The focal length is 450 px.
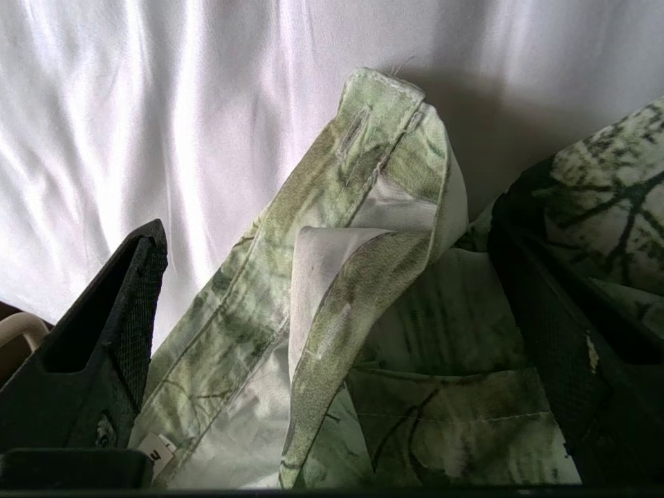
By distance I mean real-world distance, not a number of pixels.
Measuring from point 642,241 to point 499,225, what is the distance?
33 millimetres

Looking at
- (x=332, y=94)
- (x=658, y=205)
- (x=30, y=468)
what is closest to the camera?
(x=30, y=468)

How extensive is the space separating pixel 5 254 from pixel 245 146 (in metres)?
0.286

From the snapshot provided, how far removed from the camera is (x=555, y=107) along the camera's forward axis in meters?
0.123

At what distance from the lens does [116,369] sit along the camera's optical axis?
78mm

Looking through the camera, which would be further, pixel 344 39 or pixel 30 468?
pixel 344 39

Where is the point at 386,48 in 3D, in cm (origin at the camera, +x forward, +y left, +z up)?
(13.2, -1.6, 5.9)

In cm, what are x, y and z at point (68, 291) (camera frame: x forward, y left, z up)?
(32.2, 20.2, -3.3)

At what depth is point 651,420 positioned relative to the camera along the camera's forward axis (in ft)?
0.229

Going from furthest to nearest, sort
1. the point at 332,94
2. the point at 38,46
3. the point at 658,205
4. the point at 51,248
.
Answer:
1. the point at 51,248
2. the point at 38,46
3. the point at 332,94
4. the point at 658,205

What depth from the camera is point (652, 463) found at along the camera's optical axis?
0.070m

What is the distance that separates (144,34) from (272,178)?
7.4cm

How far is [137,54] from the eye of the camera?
0.569 feet

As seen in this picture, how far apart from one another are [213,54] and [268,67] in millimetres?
23

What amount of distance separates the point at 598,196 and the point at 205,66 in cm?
13.4

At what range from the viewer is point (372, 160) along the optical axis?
0.400 ft

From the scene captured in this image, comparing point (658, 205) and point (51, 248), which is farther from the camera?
point (51, 248)

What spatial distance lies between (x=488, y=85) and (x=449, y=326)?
0.069 meters

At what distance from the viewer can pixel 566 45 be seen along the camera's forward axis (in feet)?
0.383

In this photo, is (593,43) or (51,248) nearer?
(593,43)

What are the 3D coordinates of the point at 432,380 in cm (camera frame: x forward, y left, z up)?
(12.9, -2.8, -3.8)

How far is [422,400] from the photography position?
0.429ft

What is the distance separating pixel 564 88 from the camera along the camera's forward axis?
120mm
